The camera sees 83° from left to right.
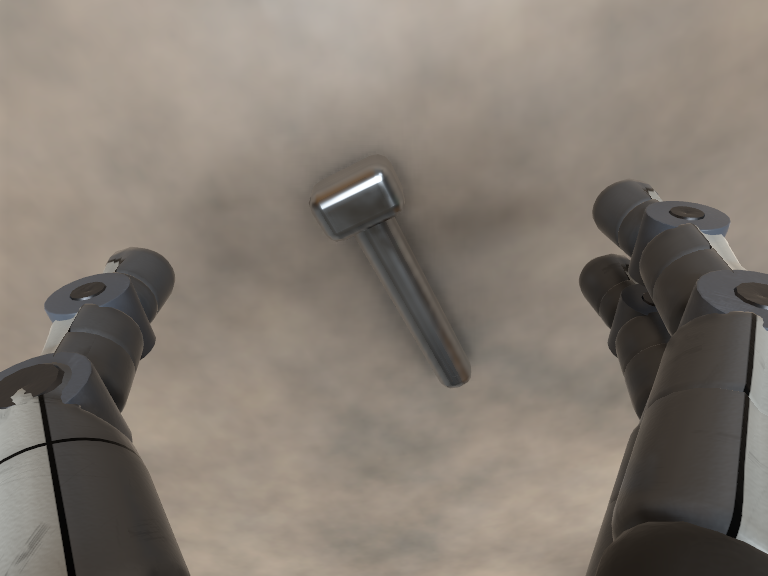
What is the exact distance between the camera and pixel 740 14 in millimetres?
147

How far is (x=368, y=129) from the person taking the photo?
16.5 centimetres

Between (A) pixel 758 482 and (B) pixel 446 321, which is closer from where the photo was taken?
(A) pixel 758 482

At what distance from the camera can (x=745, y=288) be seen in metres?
0.069

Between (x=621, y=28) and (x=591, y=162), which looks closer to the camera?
(x=621, y=28)

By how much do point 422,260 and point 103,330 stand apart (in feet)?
0.428

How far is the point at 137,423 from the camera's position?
24.8 centimetres

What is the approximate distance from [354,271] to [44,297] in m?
0.144

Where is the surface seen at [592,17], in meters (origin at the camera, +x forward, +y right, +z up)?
(0.147, 0.070, 0.091)

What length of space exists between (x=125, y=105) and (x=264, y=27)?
5.9 centimetres

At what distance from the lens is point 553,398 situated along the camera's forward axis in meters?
0.245

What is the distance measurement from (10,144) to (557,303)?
0.780ft

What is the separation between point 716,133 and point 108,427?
21.6cm

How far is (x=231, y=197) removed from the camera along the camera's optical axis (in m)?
0.178

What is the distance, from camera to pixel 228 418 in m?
0.248

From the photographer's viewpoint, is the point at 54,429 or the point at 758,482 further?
the point at 54,429

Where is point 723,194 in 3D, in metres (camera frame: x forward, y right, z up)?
(0.182, 0.142, 0.039)

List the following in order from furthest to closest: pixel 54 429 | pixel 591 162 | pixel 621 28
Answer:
1. pixel 591 162
2. pixel 621 28
3. pixel 54 429

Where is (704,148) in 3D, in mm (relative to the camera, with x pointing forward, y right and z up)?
(171, 126, 55)

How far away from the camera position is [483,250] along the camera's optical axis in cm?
19.4

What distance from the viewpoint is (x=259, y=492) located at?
28.6 centimetres

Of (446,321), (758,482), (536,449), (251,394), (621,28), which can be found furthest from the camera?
(536,449)

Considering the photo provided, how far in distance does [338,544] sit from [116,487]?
310 millimetres
